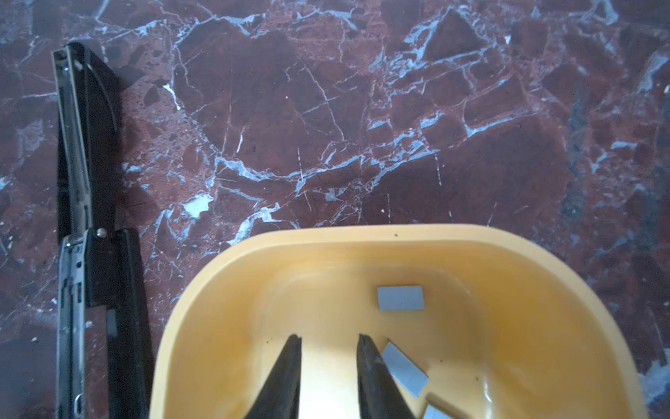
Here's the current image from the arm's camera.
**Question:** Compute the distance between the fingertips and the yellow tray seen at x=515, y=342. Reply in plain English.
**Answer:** Straight-line range from the fingertips to the yellow tray seen at x=515, y=342: 9.8 centimeters.

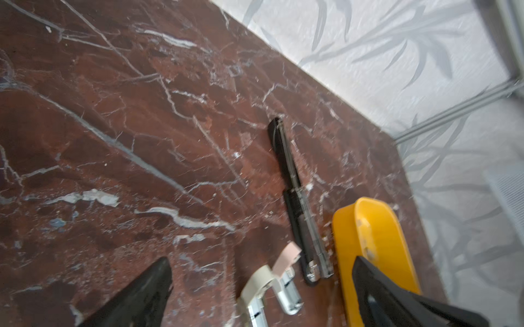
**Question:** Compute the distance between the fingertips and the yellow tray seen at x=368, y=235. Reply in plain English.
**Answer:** Straight-line range from the fingertips to the yellow tray seen at x=368, y=235: 44.1 centimeters.

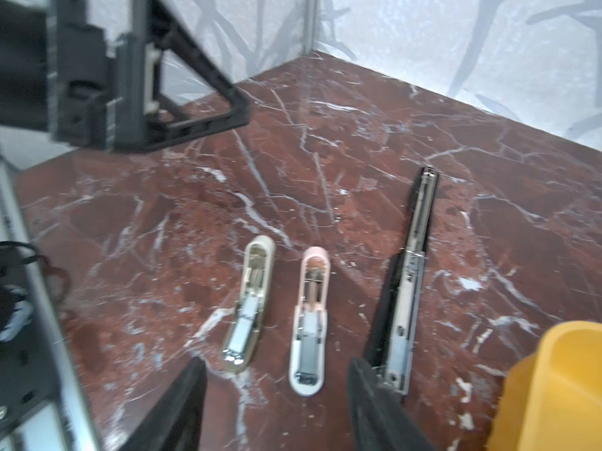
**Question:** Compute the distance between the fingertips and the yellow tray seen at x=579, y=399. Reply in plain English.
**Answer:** Straight-line range from the fingertips to the yellow tray seen at x=579, y=399: 28.5 centimeters.

